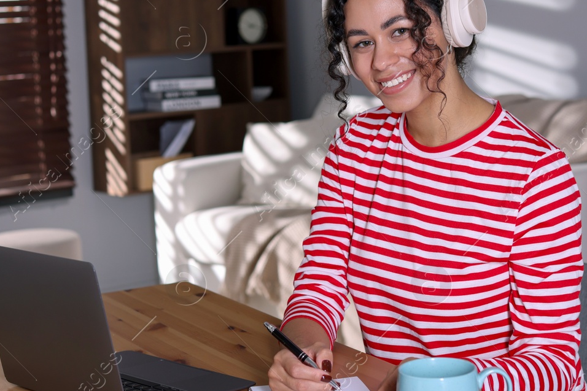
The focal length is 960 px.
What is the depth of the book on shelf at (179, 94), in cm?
436.7
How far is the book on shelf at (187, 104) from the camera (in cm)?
437.5
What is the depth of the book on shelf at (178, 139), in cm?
436.7
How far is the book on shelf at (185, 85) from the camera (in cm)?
439.1
